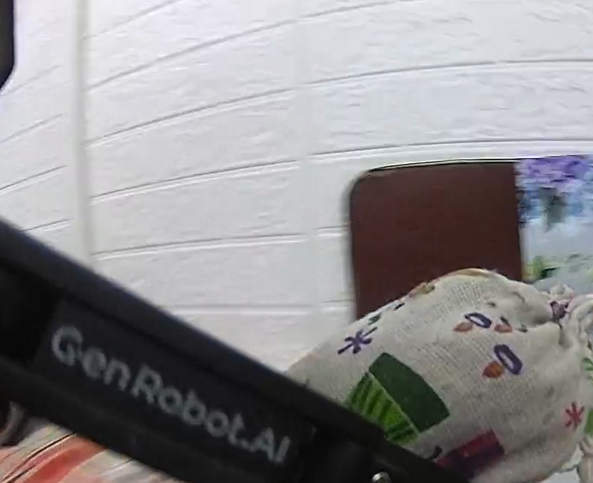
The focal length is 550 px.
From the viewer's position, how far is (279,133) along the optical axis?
1.888ft

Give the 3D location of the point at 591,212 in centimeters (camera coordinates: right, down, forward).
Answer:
(24.3, -3.4, 41.9)

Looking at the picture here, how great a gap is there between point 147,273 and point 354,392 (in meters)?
0.588

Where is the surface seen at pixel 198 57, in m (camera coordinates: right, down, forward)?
(-0.118, -0.217, 0.617)

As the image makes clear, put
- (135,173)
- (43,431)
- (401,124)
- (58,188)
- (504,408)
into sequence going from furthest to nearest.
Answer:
(58,188) > (135,173) > (43,431) > (401,124) > (504,408)

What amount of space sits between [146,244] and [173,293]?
72 millimetres

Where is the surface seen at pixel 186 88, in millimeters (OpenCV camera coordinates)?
(-131, -182, 627)

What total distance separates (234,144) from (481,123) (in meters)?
0.263

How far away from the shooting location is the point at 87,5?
0.701m

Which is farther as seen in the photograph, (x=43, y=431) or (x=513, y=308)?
(x=43, y=431)

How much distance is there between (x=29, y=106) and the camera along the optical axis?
2.510 feet

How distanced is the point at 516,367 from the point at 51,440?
1.847 feet

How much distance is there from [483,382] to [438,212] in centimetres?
38.8

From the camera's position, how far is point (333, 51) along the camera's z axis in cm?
54.3

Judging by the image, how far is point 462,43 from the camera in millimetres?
485

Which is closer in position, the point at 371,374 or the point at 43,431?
the point at 371,374

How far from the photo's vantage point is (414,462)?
103 mm

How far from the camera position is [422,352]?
12.0 cm

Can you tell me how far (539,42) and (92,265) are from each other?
59.5cm

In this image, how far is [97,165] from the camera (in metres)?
0.699

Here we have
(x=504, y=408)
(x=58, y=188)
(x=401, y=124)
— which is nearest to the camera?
(x=504, y=408)

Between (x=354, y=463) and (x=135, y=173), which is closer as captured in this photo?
(x=354, y=463)

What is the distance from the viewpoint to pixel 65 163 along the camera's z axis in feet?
2.395
